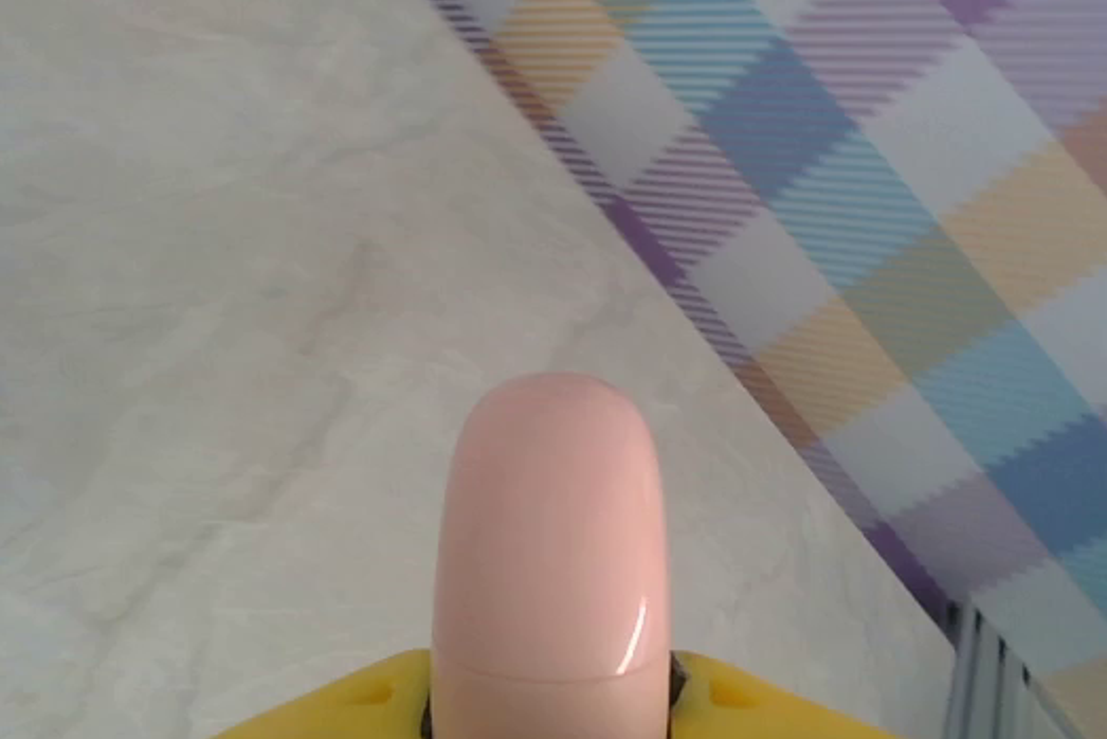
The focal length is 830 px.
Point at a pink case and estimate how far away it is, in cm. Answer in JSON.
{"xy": [547, 602], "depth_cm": 6.2}
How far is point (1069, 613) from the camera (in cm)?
64.3
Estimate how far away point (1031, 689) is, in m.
0.66
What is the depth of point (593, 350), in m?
0.53
